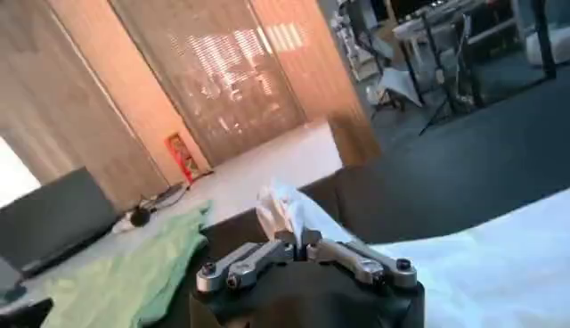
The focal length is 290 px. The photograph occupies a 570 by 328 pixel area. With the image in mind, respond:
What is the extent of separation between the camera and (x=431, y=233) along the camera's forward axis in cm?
34.1

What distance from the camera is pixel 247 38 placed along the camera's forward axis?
1.237m

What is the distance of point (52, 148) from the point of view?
1481 millimetres

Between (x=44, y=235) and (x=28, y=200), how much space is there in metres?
0.133

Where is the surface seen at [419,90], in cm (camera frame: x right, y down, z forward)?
(148.2, -80.2, 318.9)

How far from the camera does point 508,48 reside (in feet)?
11.157

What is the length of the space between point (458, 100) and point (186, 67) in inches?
83.80

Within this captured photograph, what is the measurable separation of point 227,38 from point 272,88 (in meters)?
0.276

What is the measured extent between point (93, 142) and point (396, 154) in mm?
1566

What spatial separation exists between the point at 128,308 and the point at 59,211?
0.774 meters

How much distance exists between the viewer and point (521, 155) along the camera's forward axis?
1.256 ft

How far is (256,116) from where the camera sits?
134.0cm

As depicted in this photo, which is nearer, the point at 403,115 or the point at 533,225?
the point at 533,225

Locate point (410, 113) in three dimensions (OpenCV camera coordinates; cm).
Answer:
(133.2, -52.9, 307.0)

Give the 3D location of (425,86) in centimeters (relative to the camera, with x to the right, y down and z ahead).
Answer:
(159.2, -86.4, 327.5)

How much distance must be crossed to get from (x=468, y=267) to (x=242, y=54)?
46.63 inches

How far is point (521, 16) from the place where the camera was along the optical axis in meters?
3.184

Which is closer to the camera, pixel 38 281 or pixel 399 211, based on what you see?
pixel 399 211

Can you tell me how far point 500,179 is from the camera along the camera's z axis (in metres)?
0.362

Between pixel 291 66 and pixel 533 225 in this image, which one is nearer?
pixel 533 225

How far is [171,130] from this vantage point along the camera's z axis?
4.479ft

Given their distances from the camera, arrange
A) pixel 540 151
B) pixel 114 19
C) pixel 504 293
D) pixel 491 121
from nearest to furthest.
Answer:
1. pixel 504 293
2. pixel 540 151
3. pixel 491 121
4. pixel 114 19

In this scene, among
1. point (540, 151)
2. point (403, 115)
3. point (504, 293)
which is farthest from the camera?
point (403, 115)
